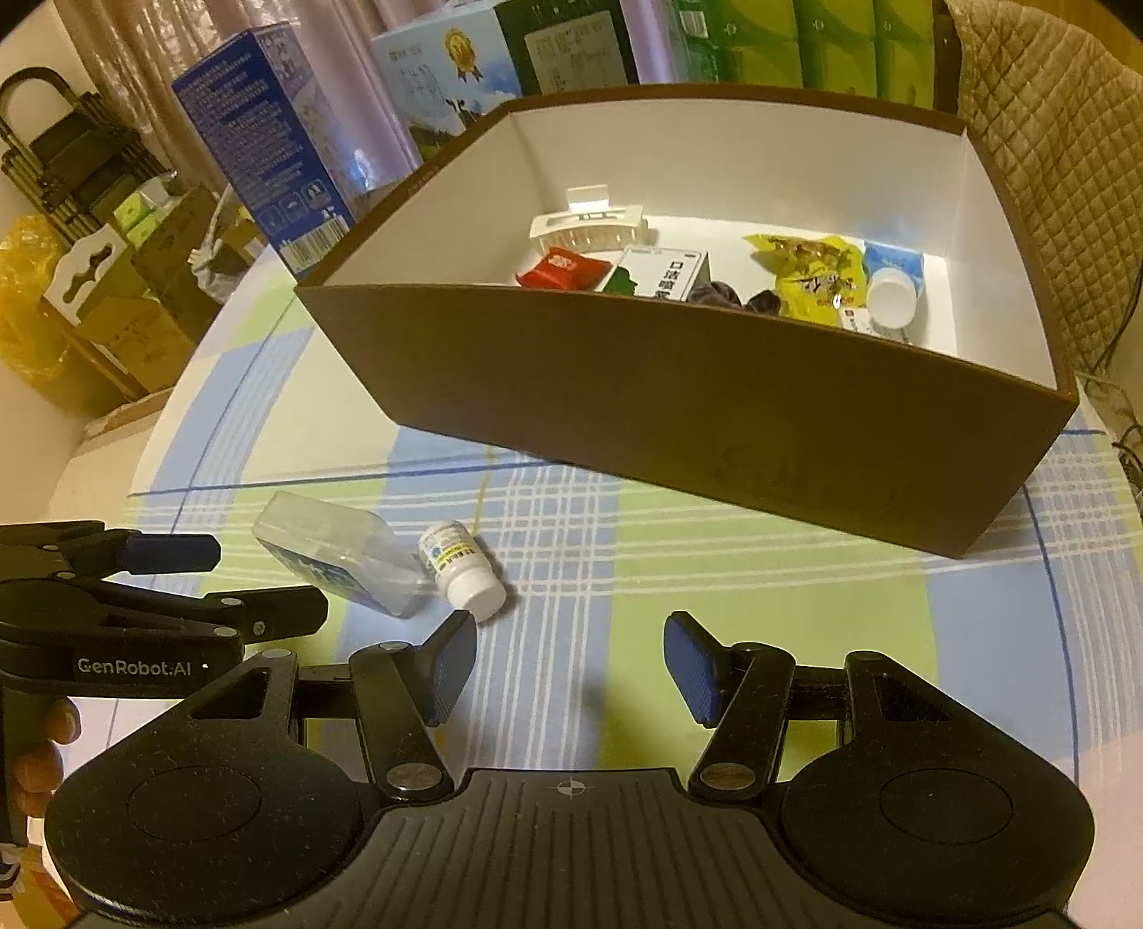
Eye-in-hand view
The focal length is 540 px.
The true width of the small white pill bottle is 2.8 centimetres.
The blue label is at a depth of 23.6 centimetres.
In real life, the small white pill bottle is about 5.2 centimetres long.
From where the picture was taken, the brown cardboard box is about 20.2 centimetres away.
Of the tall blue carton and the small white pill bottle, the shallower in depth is the small white pill bottle.
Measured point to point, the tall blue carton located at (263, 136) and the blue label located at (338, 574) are 42.7 centimetres apart.
